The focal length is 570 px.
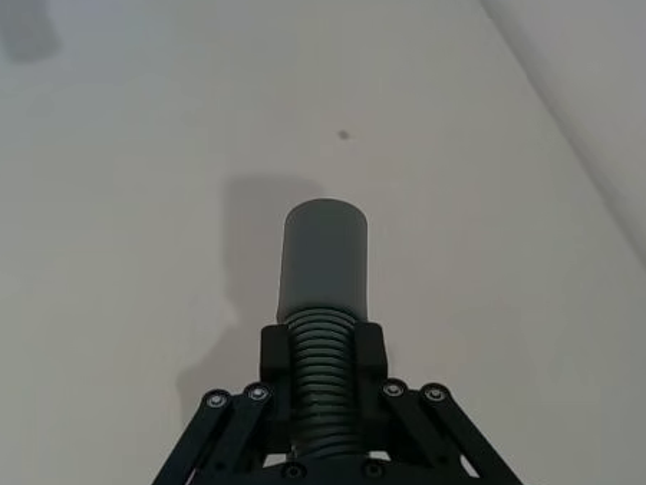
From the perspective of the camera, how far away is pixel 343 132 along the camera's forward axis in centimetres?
30.5

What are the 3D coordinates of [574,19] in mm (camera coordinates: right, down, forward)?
(159, -141, 367)

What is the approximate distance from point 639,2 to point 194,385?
0.321m

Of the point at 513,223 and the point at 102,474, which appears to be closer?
the point at 102,474

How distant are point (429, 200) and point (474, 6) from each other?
0.149 metres

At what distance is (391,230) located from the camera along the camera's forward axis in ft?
0.952

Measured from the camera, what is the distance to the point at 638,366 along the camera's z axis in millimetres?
302

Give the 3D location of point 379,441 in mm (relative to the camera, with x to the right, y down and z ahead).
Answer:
(15, 53, 148)

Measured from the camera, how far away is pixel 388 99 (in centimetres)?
32.2

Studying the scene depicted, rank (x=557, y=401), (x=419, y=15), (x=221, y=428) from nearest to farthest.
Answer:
(x=221, y=428) → (x=557, y=401) → (x=419, y=15)

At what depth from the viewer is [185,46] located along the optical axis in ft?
0.965

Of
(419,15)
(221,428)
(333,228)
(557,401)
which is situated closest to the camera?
(221,428)

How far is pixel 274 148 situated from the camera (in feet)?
0.950

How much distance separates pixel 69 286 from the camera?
230 millimetres

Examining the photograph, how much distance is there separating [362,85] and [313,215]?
0.153 meters

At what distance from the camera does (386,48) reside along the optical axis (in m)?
0.335

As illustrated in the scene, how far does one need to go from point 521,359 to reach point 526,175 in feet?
0.355

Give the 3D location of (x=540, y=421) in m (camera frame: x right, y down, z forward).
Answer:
(0.105, 0.087, 0.272)

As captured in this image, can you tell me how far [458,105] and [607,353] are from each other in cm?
15.9

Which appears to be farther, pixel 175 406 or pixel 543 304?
pixel 543 304

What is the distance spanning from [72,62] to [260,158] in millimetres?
102

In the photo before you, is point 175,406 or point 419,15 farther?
point 419,15

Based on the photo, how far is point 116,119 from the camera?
0.882 feet
